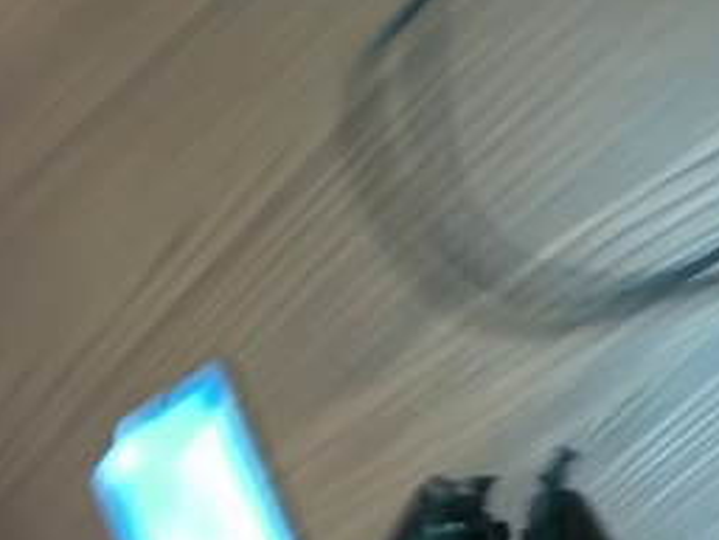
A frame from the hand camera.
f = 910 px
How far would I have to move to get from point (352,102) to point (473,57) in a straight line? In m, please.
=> 0.064 m.
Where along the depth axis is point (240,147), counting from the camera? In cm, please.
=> 47.0 cm.
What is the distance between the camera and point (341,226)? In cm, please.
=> 43.9 cm.
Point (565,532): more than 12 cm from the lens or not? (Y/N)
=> N.
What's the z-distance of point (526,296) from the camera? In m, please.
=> 0.393 m.
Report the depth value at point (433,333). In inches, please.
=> 16.2 in.
